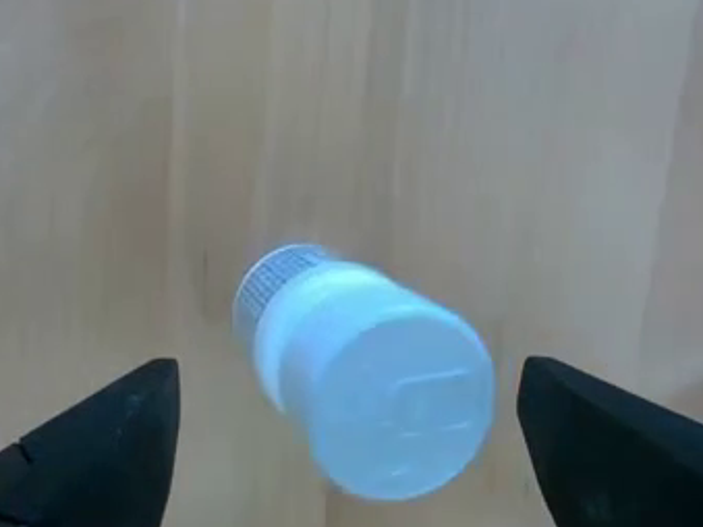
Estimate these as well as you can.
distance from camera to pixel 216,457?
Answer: 173 mm.
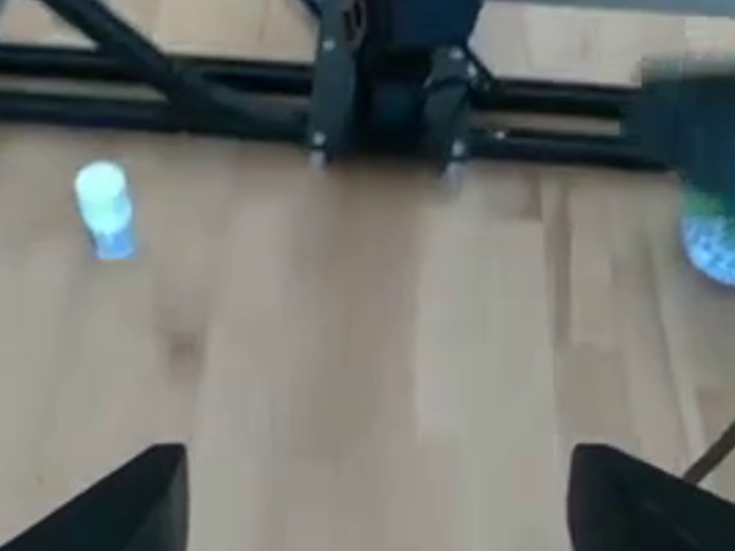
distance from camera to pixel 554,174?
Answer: 725 mm.
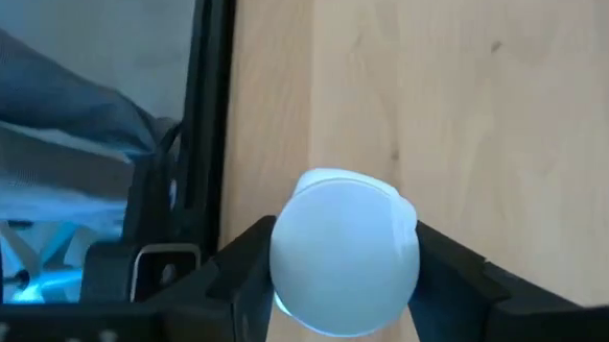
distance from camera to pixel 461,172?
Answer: 163 mm.
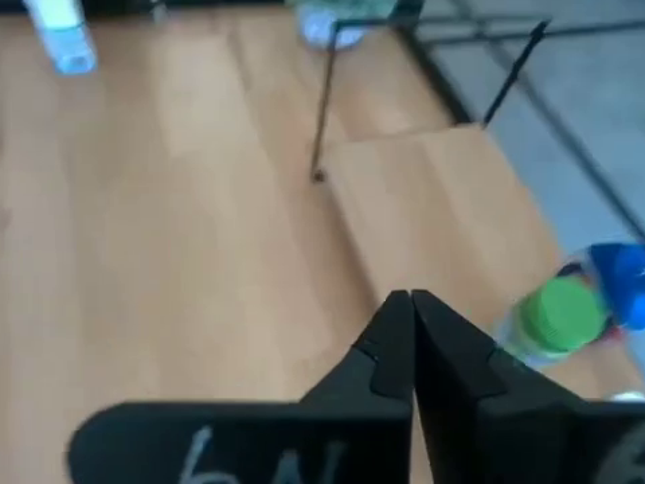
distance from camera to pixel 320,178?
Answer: 468 mm.
